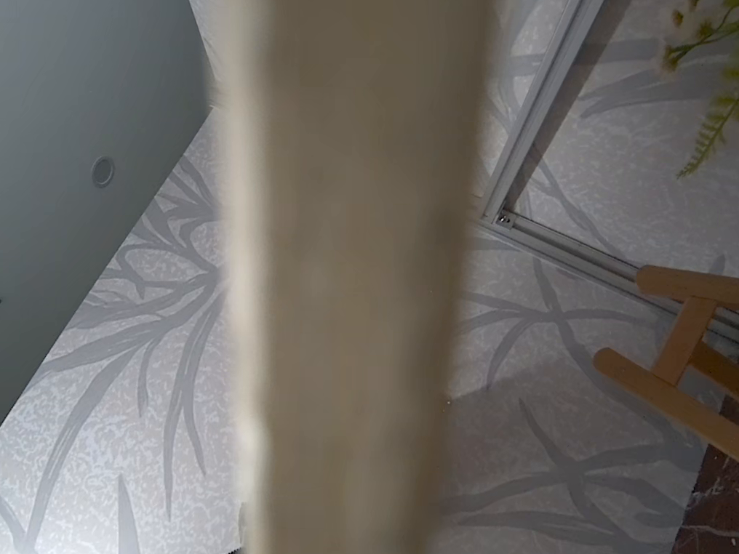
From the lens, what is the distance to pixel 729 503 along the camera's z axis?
589mm

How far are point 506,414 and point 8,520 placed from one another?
78.2cm

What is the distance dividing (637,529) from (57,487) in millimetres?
857

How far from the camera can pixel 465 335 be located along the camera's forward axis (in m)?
0.798

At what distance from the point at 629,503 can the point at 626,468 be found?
0.045 metres

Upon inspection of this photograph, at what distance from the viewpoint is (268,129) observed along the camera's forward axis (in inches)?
2.77

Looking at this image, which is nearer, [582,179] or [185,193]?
[582,179]

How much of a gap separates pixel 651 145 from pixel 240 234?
0.680 meters

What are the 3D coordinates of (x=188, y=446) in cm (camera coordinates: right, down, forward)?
(-28.5, 24.7, 71.3)

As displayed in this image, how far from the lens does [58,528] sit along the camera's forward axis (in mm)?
658

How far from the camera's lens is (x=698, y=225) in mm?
700

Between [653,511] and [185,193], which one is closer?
[653,511]

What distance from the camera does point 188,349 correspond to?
2.516 feet

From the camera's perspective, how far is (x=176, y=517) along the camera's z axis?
67.4 centimetres

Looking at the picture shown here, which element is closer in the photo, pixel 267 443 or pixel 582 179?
pixel 267 443

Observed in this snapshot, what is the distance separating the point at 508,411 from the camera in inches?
29.77

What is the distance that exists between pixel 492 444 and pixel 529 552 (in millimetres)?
145

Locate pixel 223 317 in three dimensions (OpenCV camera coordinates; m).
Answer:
(-0.245, 0.065, 0.789)

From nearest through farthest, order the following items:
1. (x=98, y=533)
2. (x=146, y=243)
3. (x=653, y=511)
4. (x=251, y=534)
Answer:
(x=251, y=534), (x=98, y=533), (x=653, y=511), (x=146, y=243)

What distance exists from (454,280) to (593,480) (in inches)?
30.10

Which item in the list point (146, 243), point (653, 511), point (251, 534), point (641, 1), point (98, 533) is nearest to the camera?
point (251, 534)

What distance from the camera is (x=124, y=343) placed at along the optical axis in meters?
0.763

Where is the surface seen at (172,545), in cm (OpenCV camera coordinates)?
(-29.3, 37.3, 65.9)
